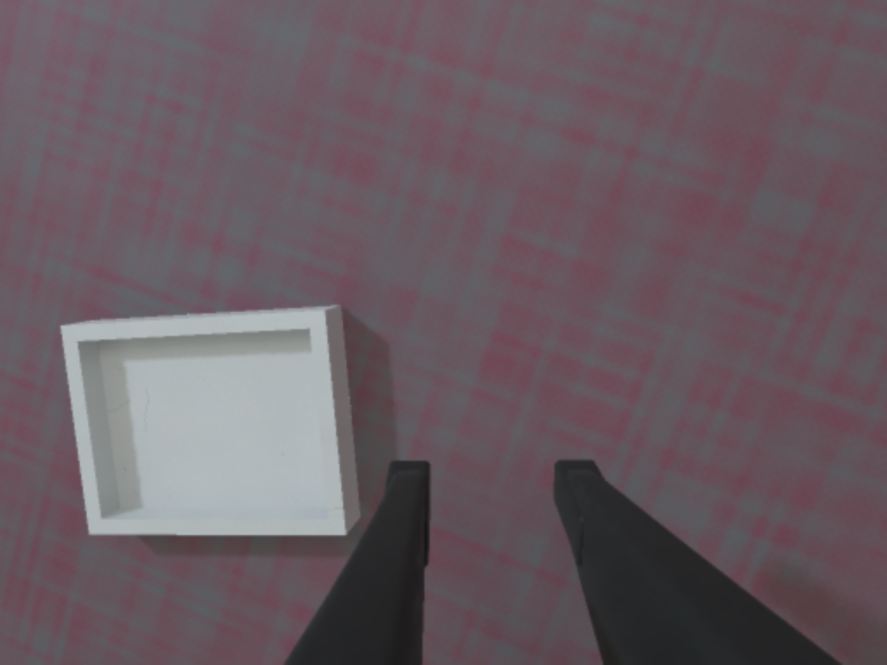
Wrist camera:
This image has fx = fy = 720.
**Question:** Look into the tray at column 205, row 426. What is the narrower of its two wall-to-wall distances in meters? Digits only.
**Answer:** 0.048

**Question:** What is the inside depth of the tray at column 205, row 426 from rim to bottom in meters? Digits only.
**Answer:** 0.008

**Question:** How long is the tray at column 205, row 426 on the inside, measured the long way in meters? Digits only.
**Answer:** 0.064

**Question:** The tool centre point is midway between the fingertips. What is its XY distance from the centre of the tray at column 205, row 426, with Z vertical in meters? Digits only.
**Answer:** 0.079

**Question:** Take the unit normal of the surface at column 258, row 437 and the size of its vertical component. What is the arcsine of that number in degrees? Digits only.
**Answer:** 90

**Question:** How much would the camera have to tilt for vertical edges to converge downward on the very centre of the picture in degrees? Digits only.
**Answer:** 13

